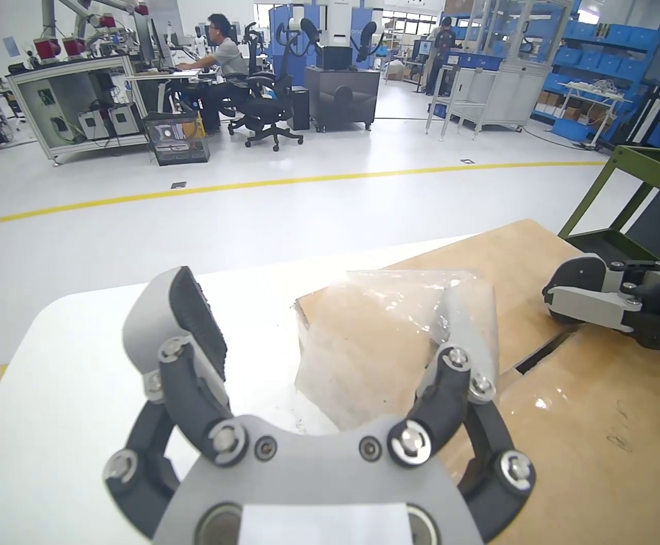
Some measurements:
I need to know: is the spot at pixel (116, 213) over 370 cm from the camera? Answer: No.
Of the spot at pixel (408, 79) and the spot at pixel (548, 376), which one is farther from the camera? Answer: The spot at pixel (408, 79).
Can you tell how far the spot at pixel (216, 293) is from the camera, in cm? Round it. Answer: 42 cm.
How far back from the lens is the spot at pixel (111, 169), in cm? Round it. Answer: 228 cm.
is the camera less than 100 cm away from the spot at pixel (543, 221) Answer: No.
